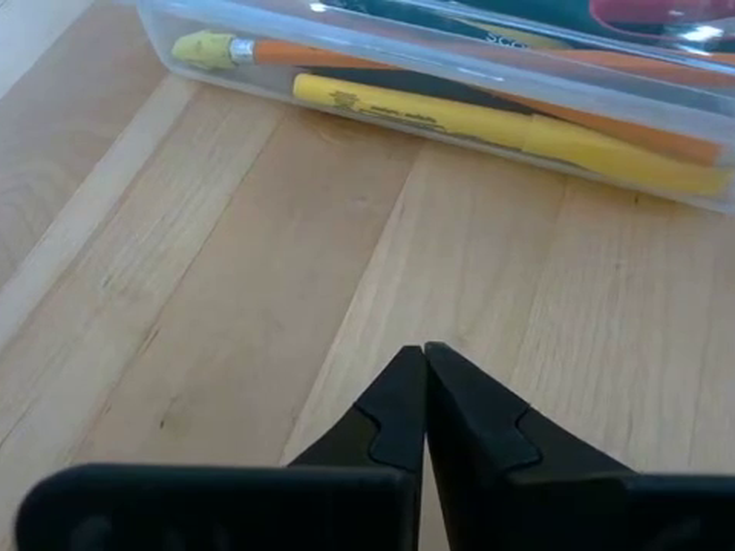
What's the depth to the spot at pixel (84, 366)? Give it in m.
The camera is 0.127 m from the spot at pixel (84, 366).
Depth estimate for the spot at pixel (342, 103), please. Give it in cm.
Maybe 15.0 cm.
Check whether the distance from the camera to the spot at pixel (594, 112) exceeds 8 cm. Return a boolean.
True
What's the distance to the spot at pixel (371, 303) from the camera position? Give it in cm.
Its depth is about 13.6 cm.
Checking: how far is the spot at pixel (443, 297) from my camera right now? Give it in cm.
Roughly 13.7 cm.
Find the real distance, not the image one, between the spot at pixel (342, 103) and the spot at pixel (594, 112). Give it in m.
I'd say 0.070 m.
